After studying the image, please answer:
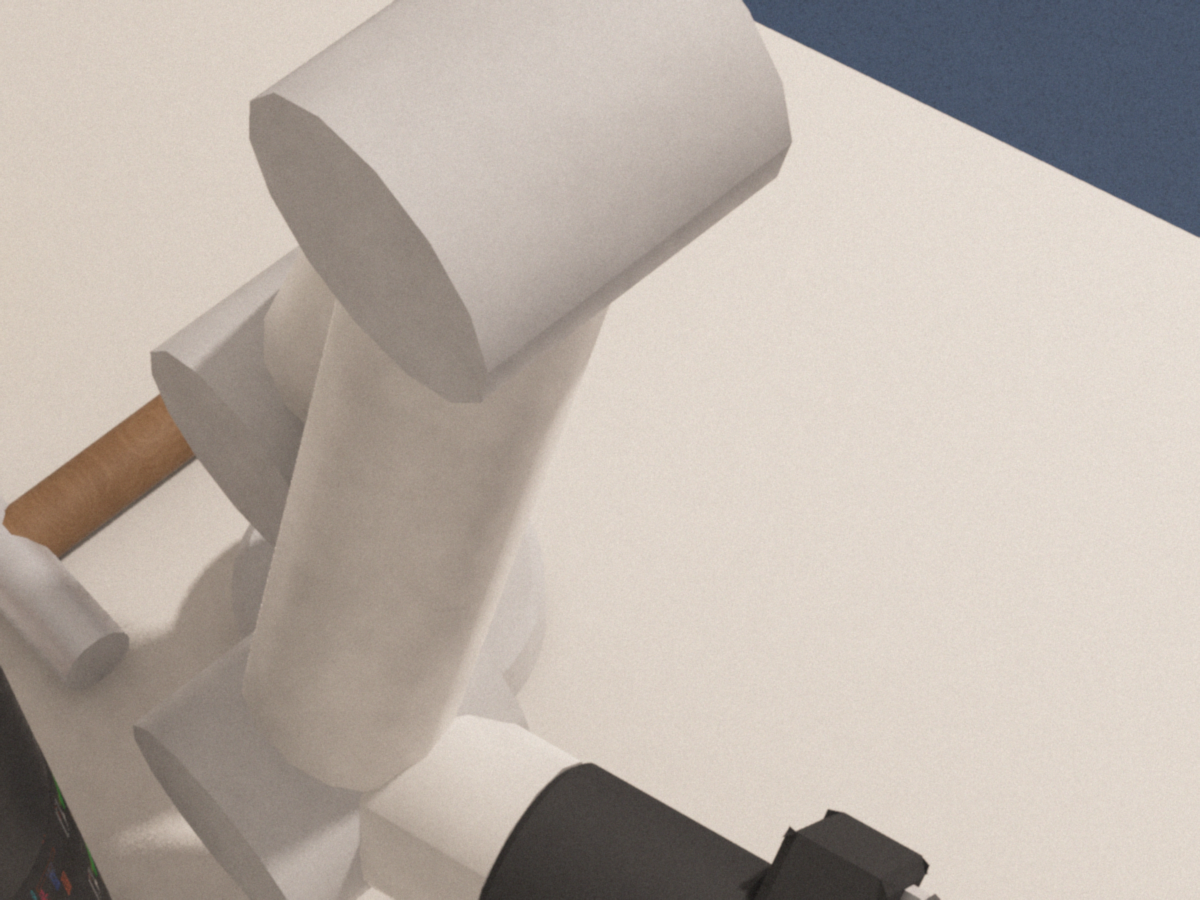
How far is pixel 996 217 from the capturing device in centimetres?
105.7

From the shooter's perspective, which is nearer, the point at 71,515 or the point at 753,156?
the point at 753,156

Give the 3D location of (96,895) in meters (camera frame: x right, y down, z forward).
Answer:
(-0.151, 0.133, 0.848)

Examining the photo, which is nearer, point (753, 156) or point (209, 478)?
point (753, 156)

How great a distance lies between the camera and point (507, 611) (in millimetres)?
942

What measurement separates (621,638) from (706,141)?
1.319 ft

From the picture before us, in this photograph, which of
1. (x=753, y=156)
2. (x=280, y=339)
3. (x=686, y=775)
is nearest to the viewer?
(x=753, y=156)

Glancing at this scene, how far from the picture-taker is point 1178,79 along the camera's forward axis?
208.6 cm

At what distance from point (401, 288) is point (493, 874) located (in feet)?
0.786

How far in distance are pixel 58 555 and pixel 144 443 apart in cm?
4.9

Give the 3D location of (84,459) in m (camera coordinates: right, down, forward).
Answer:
(-0.179, 0.003, 0.985)

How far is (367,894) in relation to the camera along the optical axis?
93.1 centimetres

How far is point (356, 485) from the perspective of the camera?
2.241 feet

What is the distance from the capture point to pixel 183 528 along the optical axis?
3.276 feet

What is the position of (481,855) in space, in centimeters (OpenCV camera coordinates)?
(-3.3, 11.3, 78.6)

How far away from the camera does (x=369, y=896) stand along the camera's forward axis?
36.65 inches

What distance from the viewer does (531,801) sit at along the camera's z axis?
2.592 feet

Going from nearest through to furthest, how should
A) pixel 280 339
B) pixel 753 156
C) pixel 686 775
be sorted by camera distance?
pixel 753 156, pixel 280 339, pixel 686 775

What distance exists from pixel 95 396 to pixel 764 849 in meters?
0.295

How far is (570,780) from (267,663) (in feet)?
0.303

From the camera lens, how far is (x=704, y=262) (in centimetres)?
105.0

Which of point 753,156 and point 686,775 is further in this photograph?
point 686,775

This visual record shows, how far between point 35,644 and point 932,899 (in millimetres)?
341
